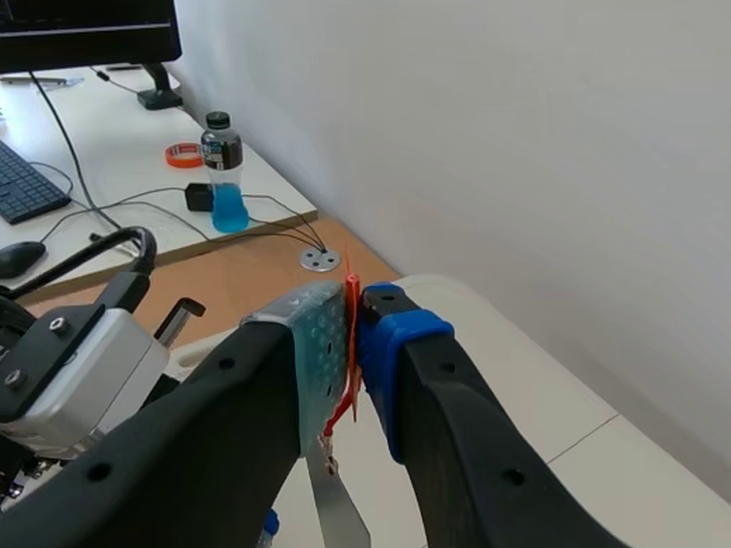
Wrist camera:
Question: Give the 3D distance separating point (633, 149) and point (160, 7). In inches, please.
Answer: Straight line: 44 in.

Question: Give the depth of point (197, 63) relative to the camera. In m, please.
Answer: About 1.56 m from the camera.

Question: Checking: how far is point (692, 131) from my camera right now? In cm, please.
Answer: 50 cm, roughly.

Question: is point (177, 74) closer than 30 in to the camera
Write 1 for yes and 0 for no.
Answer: 0

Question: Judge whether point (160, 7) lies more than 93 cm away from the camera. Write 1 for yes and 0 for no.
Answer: 1

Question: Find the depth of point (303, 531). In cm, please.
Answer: Estimated at 40 cm.

